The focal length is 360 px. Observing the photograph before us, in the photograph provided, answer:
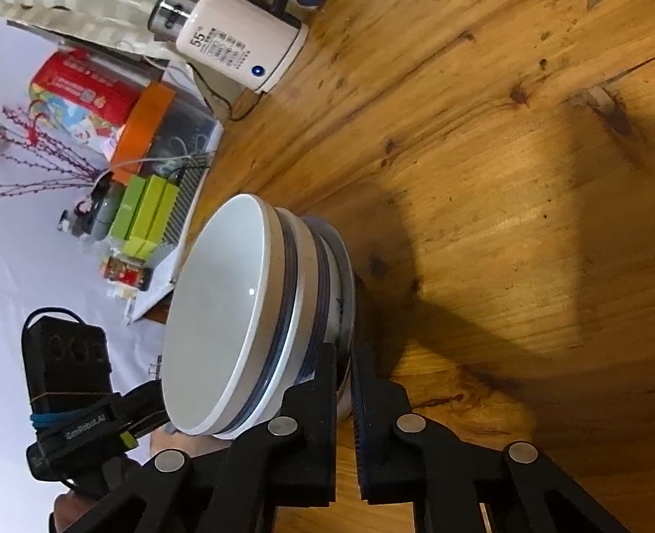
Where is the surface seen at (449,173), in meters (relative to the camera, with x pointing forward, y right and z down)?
(0.167, 0.060, -0.046)

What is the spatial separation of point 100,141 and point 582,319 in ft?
3.320

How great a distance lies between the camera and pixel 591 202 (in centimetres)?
10.3

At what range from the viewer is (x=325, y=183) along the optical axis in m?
0.267

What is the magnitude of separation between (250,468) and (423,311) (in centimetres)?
10.9

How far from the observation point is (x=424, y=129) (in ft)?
0.633

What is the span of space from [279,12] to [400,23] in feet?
0.991

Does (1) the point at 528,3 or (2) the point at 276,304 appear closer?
(2) the point at 276,304

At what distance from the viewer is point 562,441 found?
87mm

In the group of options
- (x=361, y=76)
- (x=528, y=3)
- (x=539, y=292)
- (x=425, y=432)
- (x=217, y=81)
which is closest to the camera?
(x=425, y=432)

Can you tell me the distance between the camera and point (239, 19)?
0.431m

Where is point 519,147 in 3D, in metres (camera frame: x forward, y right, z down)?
(0.135, 0.083, -0.051)

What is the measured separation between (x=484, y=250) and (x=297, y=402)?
9.6 centimetres

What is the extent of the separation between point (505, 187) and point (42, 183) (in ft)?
4.350

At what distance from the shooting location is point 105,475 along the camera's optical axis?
0.187m

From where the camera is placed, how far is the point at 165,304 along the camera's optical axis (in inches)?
49.11

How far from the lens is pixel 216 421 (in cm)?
12.0

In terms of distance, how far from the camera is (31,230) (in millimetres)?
1016

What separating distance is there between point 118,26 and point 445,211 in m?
0.788

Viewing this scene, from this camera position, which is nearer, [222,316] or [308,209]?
[222,316]

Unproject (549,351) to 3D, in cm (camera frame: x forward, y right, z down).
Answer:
(10.2, 7.4, 2.9)

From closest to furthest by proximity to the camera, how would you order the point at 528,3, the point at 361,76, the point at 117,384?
the point at 528,3
the point at 361,76
the point at 117,384

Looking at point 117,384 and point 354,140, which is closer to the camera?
point 354,140
